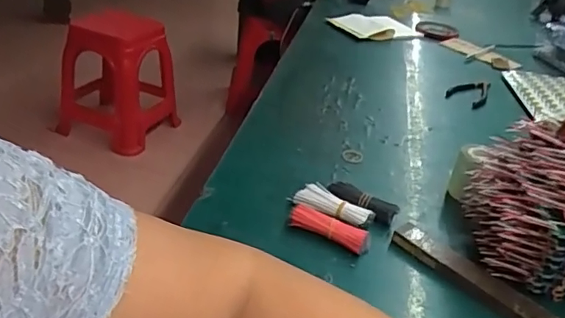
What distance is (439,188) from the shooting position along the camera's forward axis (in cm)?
68.4

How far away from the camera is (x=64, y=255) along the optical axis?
0.22 m

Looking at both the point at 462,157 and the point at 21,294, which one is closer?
the point at 21,294

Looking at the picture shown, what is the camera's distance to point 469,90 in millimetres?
1009

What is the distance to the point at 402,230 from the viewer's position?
23.05 inches

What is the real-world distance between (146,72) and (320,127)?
1.62m

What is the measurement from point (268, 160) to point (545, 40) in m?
0.90

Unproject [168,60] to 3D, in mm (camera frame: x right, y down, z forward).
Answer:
(-452, -391, 2057)

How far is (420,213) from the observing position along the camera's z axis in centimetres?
63.3

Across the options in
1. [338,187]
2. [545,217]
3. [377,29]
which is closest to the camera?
[545,217]

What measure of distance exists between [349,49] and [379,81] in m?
0.17

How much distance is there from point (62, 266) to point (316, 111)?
2.184ft

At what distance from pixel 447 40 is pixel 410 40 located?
0.309 feet

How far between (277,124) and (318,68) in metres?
0.27

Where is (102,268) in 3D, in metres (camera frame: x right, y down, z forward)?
(-0.081, 0.049, 0.233)

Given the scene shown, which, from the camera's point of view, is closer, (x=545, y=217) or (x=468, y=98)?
(x=545, y=217)

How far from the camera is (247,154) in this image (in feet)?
2.33

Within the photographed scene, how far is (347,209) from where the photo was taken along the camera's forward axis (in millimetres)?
587

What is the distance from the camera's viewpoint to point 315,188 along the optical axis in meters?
0.61

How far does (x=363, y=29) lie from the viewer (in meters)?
1.26

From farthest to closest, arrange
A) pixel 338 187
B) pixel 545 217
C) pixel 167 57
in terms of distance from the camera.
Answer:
pixel 167 57
pixel 338 187
pixel 545 217

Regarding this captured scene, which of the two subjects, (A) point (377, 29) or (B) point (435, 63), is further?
(A) point (377, 29)

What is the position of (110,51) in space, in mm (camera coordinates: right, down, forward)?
(-629, -395, 1894)
